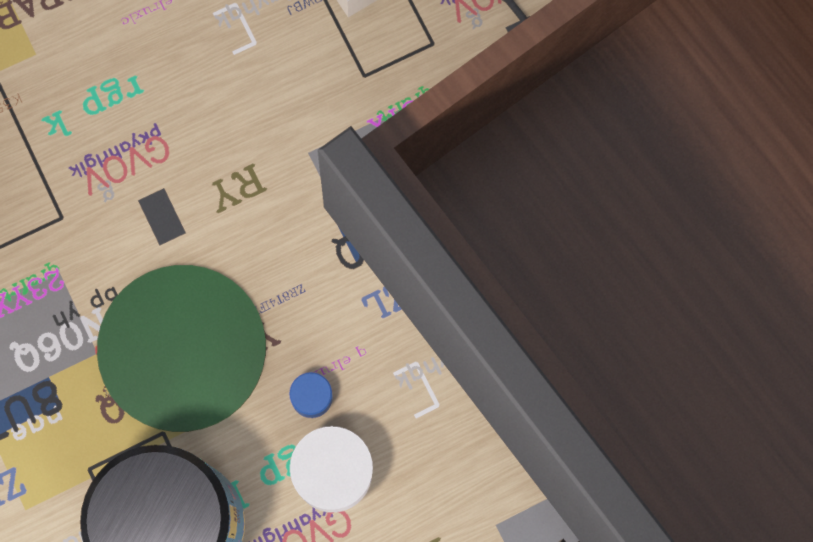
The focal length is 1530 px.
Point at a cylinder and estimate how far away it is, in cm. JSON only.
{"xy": [331, 469], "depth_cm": 82.9}
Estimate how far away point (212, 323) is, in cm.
88.4
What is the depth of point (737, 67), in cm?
52.0
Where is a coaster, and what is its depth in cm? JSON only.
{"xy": [181, 348], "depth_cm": 88.0}
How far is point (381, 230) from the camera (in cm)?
43.3
